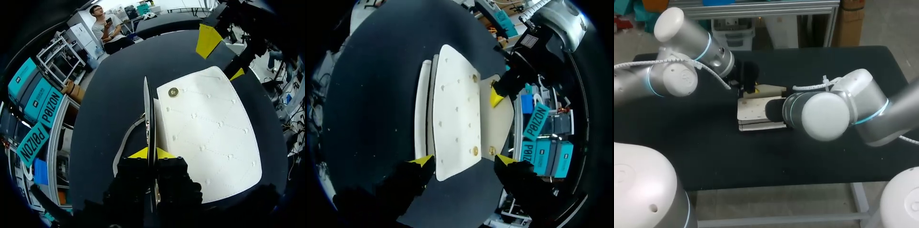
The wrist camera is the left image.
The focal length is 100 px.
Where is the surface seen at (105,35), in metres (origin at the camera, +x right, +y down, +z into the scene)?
(-0.699, -1.165, 1.052)

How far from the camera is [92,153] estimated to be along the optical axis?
0.234 metres

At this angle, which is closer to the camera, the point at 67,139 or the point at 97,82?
the point at 97,82

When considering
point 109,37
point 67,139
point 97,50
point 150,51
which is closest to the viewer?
point 150,51

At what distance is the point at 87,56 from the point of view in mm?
2611

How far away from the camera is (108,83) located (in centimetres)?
36.9

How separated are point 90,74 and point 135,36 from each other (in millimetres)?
2123

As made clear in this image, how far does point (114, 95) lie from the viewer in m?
0.312

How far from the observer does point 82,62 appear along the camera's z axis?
8.438 ft

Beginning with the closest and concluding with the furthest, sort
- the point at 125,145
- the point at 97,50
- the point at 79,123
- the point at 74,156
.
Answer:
the point at 125,145
the point at 74,156
the point at 79,123
the point at 97,50

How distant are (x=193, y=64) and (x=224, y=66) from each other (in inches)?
4.13

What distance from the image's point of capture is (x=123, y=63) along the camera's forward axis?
1.346 feet

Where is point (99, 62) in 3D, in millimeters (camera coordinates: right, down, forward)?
(-1932, -1816, 2956)

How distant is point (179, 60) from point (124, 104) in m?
0.230

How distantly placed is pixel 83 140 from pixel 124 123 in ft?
0.559

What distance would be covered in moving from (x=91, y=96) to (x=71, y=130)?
86.8 cm

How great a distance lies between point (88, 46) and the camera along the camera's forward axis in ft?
8.977

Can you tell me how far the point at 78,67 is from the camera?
262.2 cm

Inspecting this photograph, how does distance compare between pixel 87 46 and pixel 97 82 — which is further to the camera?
pixel 87 46

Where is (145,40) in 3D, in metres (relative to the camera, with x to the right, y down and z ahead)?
(-0.041, -0.439, 0.495)

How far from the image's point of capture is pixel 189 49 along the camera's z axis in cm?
31.7

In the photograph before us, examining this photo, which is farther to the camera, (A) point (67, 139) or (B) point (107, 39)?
(B) point (107, 39)

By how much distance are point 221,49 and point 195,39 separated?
14.7cm
